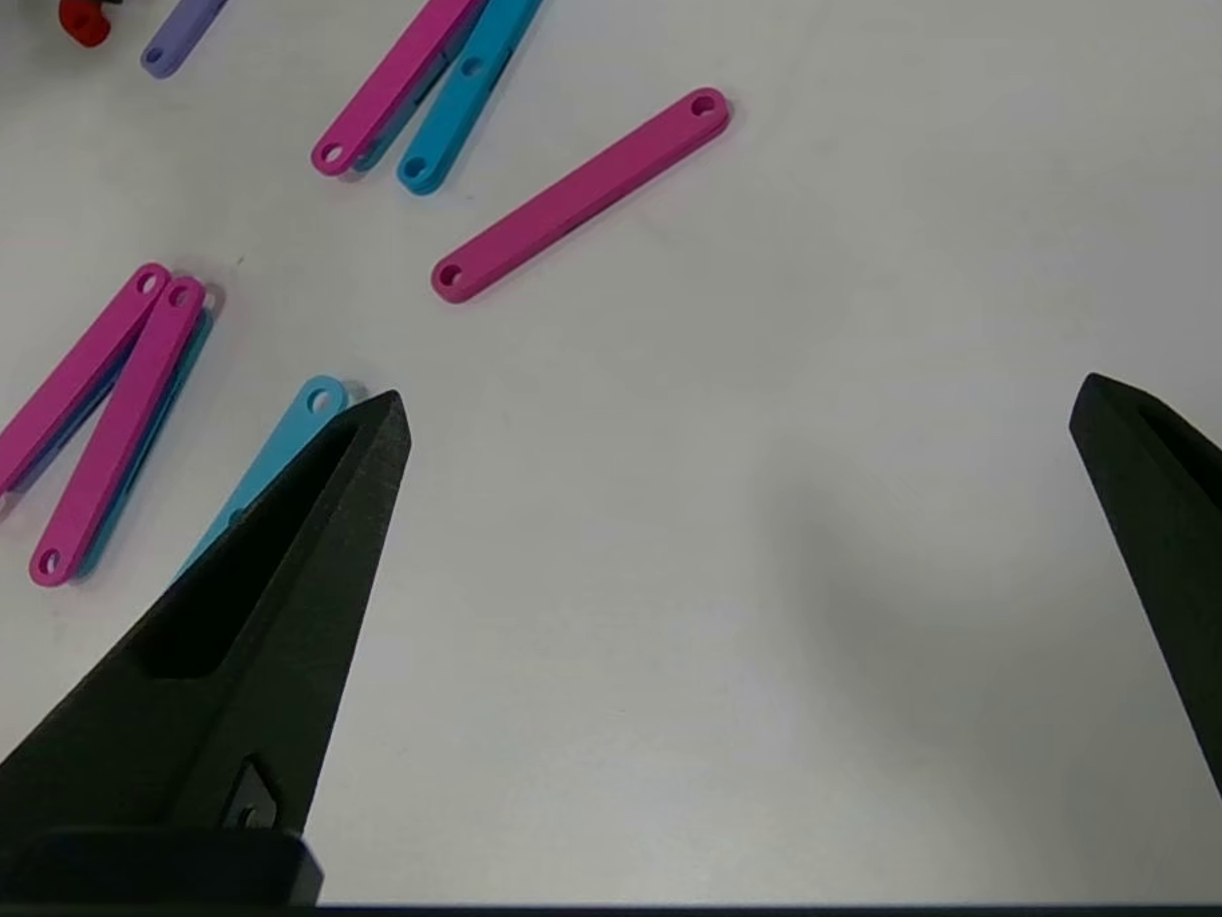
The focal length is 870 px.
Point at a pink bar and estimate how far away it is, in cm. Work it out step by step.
Position in the image: (683, 129)
Endpoints: (437, 290), (725, 100)
Span in pixels = √((725 − 437)² + (290 − 100)²) = 345 px
Physical span ≈ 12.8 cm
Distance from the camera = focal length × physical span ÷ span in pixels = 870 × 12.8 ÷ 345 = 32.3 cm
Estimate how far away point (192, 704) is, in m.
0.074
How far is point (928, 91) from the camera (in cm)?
30.7
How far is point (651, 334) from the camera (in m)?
0.302
